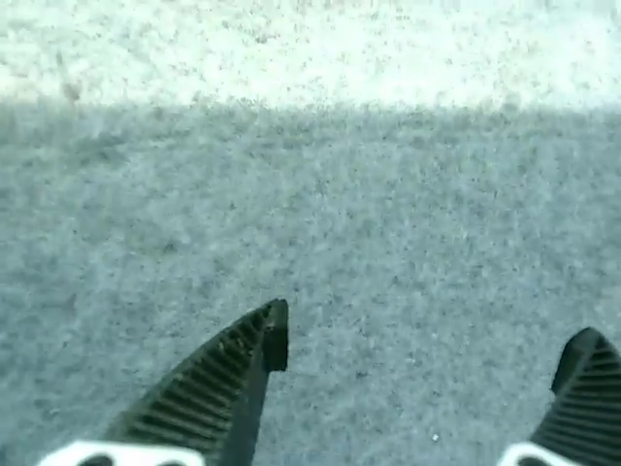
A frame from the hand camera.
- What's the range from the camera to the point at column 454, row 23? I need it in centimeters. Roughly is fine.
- about 21 centimeters
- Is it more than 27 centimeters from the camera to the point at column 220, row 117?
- nope
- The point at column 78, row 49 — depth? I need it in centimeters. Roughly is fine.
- about 18 centimeters
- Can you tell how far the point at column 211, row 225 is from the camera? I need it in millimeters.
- about 167 millimeters
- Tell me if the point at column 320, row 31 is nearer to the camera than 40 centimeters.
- yep
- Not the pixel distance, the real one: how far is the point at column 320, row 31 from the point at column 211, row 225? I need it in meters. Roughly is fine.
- about 0.10 meters
